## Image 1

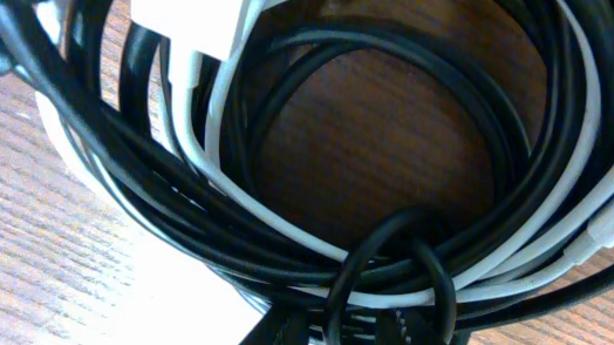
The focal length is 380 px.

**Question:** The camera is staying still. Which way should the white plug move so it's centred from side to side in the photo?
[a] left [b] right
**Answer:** b

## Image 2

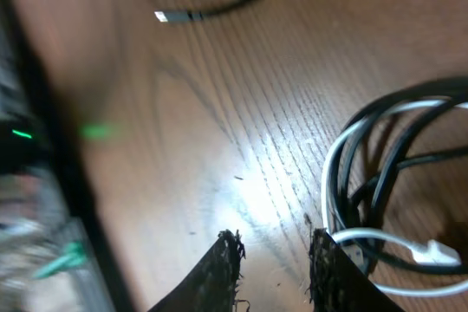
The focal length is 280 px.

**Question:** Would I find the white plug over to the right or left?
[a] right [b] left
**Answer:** a

